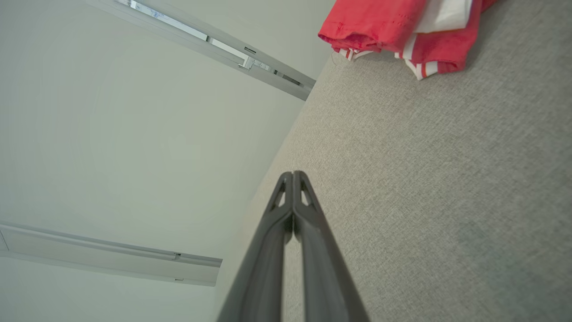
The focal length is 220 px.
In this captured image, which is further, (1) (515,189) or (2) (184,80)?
(2) (184,80)

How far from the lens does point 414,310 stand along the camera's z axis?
13.8cm

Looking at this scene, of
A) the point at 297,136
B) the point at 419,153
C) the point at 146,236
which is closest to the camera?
the point at 419,153

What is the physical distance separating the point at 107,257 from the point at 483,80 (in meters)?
1.45

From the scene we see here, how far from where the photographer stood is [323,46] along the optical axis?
2.218ft

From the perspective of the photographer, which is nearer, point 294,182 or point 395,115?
point 294,182

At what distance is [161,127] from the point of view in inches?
29.85

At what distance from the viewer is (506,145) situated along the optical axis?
120mm

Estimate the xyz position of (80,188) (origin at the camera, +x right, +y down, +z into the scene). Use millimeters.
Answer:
(-819, 117, 852)

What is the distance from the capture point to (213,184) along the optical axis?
3.024 ft

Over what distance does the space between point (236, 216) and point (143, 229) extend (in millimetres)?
435

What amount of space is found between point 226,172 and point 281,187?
0.83 meters

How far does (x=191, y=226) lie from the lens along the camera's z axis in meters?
1.04

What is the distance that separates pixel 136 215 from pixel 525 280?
1173mm

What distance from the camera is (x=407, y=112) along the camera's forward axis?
18.5 cm

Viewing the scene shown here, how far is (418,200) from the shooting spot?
155mm

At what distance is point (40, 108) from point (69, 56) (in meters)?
0.23

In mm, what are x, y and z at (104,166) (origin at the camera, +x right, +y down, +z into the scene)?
(-680, 25, 812)

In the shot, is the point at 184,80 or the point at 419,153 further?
the point at 184,80

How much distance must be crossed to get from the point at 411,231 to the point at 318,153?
0.16 m

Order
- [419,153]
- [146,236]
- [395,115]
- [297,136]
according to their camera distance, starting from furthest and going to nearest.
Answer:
[146,236] → [297,136] → [395,115] → [419,153]

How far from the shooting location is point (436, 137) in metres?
0.16

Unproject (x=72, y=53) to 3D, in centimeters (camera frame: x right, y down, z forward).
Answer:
(-60.6, -30.2, 59.4)
